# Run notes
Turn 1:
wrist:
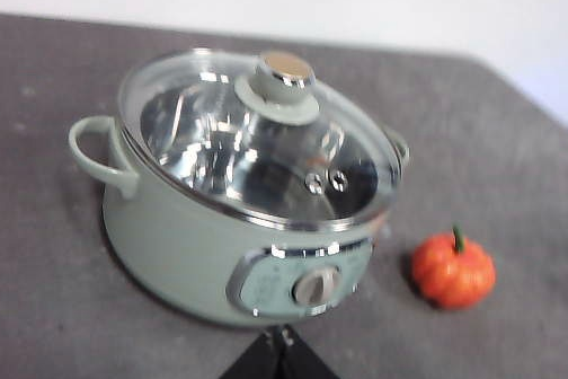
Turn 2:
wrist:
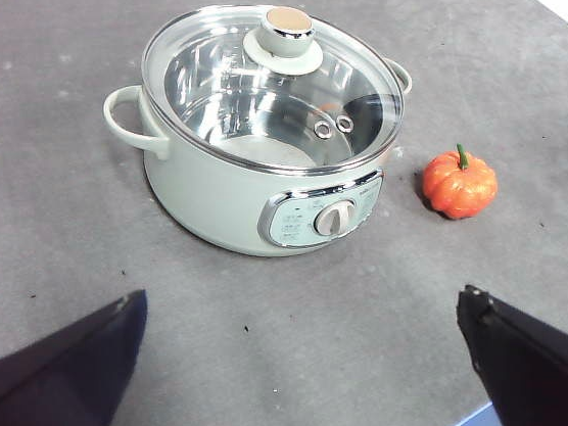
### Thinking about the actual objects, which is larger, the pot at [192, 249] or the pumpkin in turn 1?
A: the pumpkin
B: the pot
B

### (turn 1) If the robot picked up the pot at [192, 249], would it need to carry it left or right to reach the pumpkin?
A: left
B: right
B

